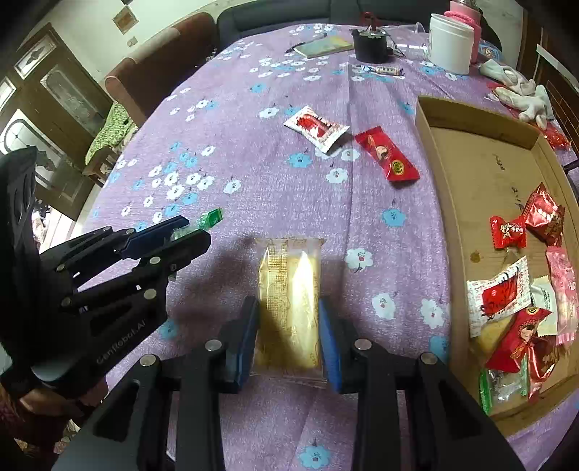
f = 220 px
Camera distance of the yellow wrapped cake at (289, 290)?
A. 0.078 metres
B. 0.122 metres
B

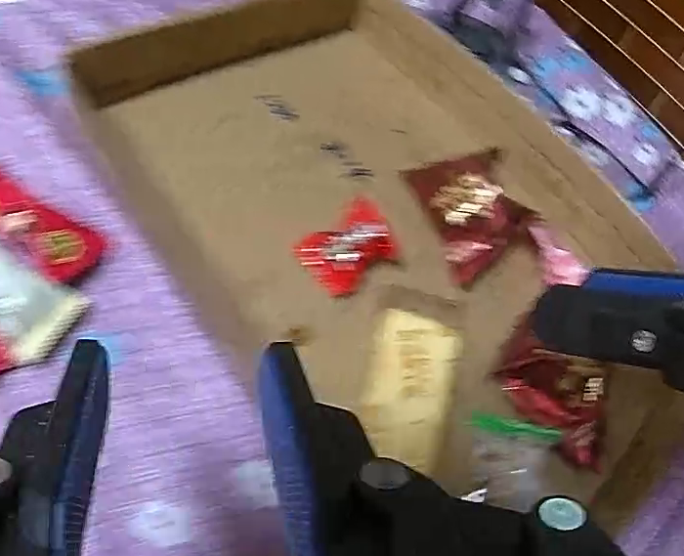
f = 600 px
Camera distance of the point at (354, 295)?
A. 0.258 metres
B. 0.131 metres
A

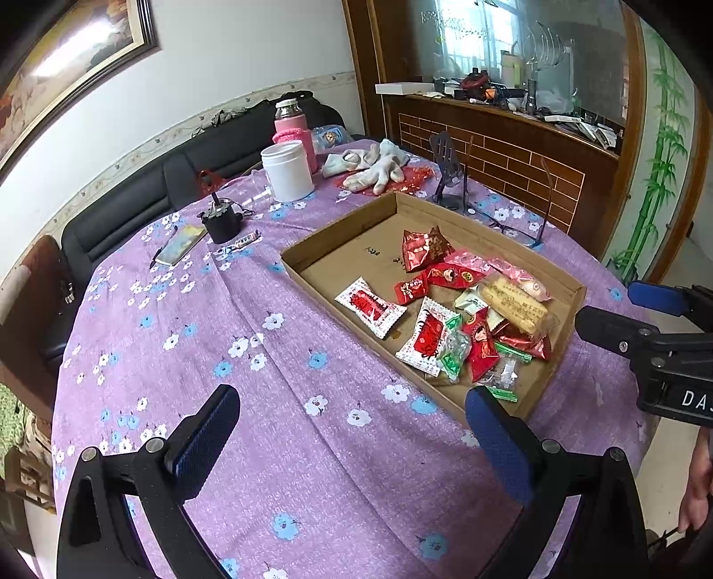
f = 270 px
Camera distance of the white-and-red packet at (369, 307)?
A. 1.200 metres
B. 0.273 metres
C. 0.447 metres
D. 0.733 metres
B

